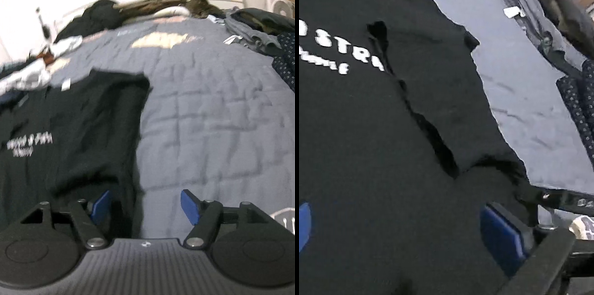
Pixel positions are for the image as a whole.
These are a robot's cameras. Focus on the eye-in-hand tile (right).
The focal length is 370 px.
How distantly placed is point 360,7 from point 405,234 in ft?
0.79

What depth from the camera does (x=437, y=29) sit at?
0.42 metres

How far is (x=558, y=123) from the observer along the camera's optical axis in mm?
607

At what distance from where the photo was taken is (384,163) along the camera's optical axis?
27.0 centimetres

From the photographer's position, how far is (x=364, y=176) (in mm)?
248

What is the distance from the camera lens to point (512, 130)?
47.2 centimetres

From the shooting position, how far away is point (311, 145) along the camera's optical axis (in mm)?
229

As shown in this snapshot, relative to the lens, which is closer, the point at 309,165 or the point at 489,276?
the point at 309,165

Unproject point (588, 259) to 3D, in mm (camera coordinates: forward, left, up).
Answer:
(88, -37, -29)

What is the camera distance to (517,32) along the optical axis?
2.446 ft

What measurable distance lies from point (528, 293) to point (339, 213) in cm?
16.8

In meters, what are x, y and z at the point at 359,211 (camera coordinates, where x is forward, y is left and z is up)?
(0.228, 0.054, -0.041)

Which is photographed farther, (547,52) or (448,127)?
(547,52)

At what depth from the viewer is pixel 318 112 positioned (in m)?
0.25

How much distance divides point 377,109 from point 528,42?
552 mm

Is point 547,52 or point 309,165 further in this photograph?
point 547,52

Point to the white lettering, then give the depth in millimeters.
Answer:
[302, 29], 283 millimeters

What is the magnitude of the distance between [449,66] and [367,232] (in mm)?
226
